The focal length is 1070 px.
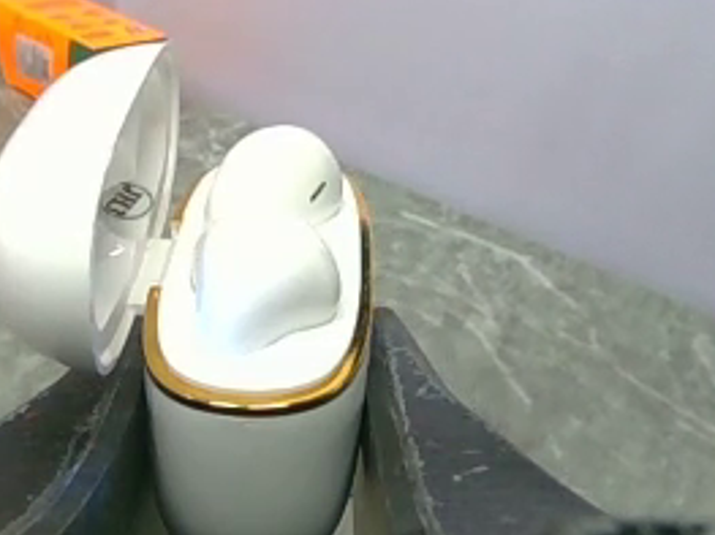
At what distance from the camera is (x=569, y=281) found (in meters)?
0.733

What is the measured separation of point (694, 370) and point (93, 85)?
597mm

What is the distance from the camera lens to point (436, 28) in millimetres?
811

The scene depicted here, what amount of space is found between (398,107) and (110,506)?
0.780 meters

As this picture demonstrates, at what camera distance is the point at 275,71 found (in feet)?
2.969

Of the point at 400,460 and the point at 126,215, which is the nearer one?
the point at 400,460

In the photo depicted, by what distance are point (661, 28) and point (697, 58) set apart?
31mm

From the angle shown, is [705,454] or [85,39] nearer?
[705,454]

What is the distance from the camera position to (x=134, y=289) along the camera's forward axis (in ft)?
0.378

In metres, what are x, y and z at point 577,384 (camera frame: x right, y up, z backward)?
(0.126, -0.066, -0.621)

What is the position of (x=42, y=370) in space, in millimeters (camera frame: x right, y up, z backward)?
(-161, -52, -541)

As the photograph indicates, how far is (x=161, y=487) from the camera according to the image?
0.115m

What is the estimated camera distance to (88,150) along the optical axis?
0.342 ft

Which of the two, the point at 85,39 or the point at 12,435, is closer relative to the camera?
the point at 12,435

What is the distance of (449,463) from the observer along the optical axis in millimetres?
91

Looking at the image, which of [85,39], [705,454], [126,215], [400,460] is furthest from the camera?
[85,39]

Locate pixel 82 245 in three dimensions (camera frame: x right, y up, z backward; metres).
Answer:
(-0.025, 0.002, -0.098)

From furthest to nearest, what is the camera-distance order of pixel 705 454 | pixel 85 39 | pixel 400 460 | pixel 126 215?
pixel 85 39
pixel 705 454
pixel 126 215
pixel 400 460

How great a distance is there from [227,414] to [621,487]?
475 millimetres

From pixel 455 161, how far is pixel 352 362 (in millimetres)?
743

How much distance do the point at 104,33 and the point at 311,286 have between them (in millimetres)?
740

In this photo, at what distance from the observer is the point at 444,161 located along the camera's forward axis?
84.6 centimetres

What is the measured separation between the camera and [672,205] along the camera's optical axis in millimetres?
762
